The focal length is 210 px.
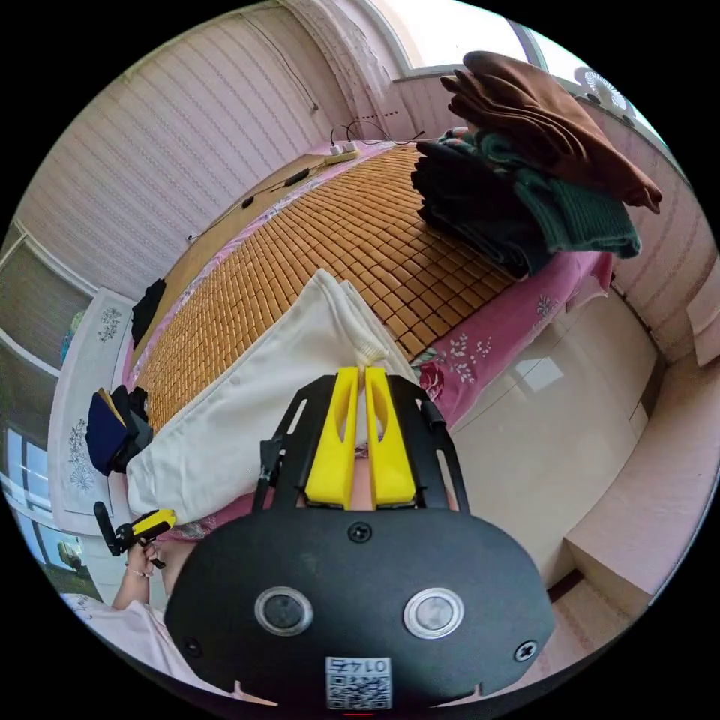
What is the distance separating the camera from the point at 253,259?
0.537m

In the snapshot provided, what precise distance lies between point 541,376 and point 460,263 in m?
0.593

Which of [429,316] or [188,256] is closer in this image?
[429,316]

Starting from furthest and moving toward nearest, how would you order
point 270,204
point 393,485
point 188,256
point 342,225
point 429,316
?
point 188,256 > point 270,204 > point 342,225 > point 429,316 > point 393,485

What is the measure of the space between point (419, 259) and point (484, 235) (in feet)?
0.396

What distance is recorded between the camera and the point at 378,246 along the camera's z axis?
1.180 feet

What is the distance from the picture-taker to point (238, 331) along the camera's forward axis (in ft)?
1.417

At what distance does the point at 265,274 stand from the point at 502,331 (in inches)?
20.84

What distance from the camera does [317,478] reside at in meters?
0.063

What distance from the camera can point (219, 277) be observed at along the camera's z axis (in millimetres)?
603

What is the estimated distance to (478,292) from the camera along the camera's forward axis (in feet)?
0.856

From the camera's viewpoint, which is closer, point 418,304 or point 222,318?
point 418,304

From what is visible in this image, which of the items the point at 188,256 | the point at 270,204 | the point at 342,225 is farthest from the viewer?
the point at 188,256

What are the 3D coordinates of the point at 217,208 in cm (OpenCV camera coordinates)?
(-105.9, -117.4, 105.8)

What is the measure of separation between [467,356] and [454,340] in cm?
2.7

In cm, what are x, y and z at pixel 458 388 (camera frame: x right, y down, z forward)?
(13.1, 2.8, 26.2)

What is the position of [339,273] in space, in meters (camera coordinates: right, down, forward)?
(-0.040, -0.176, 0.369)

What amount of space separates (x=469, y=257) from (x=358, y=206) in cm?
33.3

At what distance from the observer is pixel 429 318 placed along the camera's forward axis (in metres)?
0.276

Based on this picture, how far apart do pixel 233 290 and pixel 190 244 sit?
1.353m

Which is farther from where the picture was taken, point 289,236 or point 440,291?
point 289,236

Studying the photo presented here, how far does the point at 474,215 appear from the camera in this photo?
0.596 feet

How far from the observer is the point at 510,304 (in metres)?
0.244
